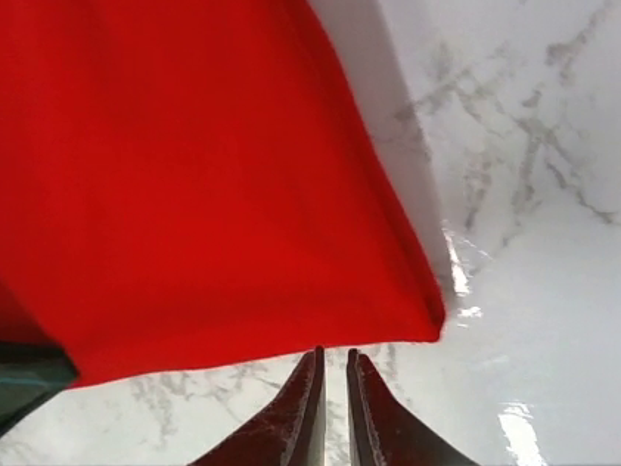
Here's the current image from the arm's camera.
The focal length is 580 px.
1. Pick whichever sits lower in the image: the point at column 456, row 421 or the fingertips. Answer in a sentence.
The point at column 456, row 421 is lower in the image.
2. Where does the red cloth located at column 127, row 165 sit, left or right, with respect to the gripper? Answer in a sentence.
Relative to my fingers, the red cloth is on my left.
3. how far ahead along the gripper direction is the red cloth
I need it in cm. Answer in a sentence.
Counting only the direction the gripper points, the red cloth is ahead of the jaw tips by 8.5 cm.
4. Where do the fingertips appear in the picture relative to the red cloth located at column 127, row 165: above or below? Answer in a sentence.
The fingertips appear below the red cloth located at column 127, row 165 in the picture.
